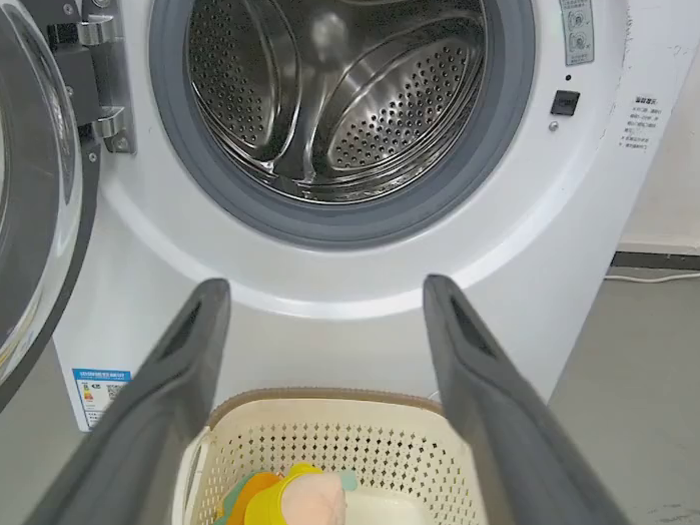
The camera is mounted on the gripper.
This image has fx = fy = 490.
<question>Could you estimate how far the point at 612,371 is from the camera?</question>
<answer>About 87.4 cm</answer>
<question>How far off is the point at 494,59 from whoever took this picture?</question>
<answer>About 44.2 cm</answer>
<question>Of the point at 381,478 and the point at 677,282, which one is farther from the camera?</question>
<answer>The point at 677,282</answer>
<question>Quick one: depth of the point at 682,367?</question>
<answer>About 89.4 cm</answer>
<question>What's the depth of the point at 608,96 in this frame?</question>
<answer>About 44.6 cm</answer>
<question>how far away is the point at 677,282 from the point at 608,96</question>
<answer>About 90.8 cm</answer>
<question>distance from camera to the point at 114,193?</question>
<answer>About 46.5 cm</answer>
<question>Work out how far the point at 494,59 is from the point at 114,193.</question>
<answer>About 37.8 cm</answer>
